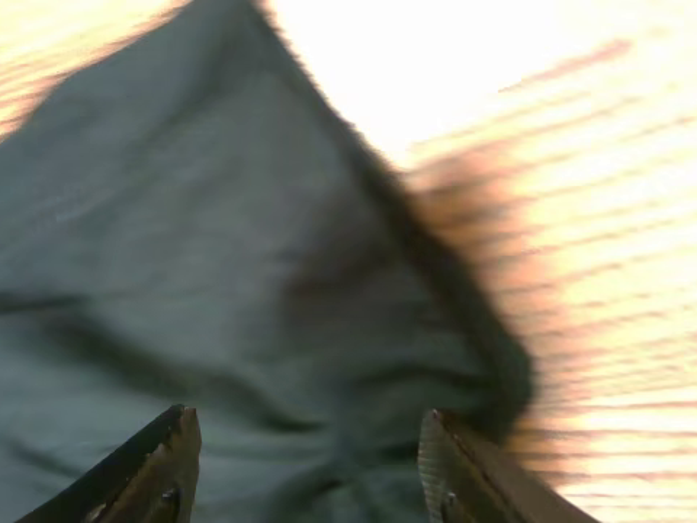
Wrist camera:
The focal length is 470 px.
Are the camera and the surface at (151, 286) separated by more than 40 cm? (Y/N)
N
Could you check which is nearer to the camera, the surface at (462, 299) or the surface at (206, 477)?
The surface at (462, 299)
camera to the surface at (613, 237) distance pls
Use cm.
Roughly 16 cm
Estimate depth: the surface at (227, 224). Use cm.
Roughly 18 cm
